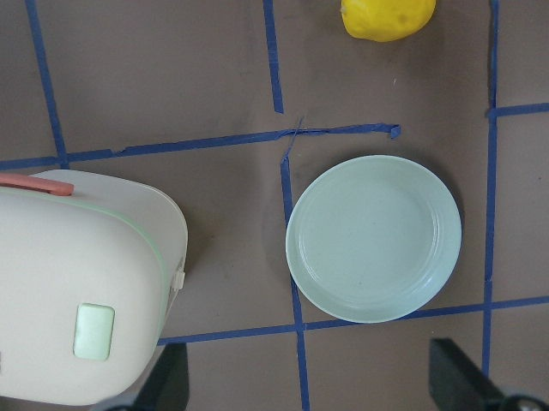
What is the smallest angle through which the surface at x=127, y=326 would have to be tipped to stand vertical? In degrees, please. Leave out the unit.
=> 71
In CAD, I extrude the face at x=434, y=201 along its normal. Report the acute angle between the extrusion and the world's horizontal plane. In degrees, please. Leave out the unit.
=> 69
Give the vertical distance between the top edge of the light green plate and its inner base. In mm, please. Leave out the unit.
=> 14
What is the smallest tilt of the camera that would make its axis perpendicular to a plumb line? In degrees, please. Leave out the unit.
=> 76
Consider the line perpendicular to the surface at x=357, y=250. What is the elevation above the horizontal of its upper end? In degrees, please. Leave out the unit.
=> 89
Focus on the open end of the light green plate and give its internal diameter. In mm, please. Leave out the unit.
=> 189
